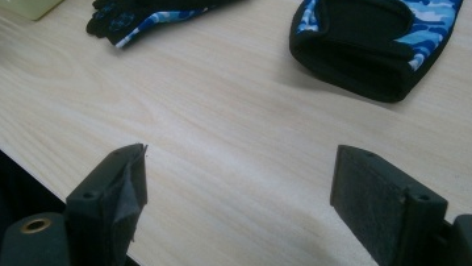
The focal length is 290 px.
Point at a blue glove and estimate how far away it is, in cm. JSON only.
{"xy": [381, 29], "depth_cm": 16.2}
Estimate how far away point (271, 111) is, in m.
0.159
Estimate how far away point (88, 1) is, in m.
0.235
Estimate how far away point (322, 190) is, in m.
0.134
